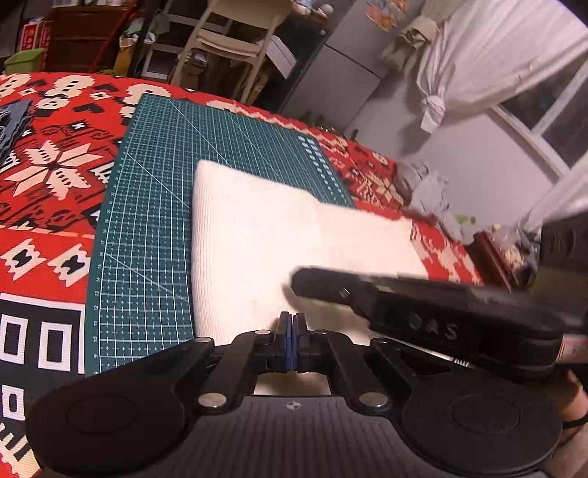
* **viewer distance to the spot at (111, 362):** 4.8 inches
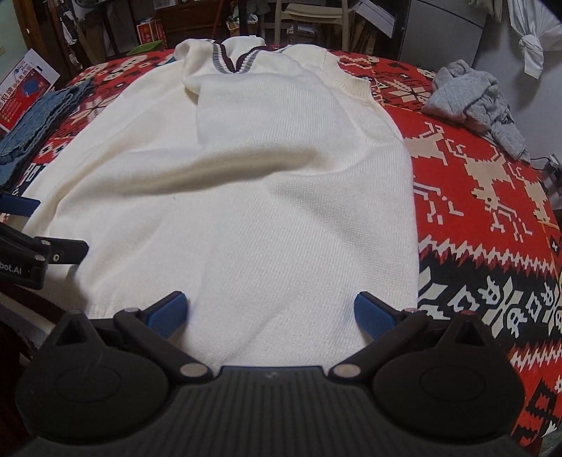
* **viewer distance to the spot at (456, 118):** 10.0 inches
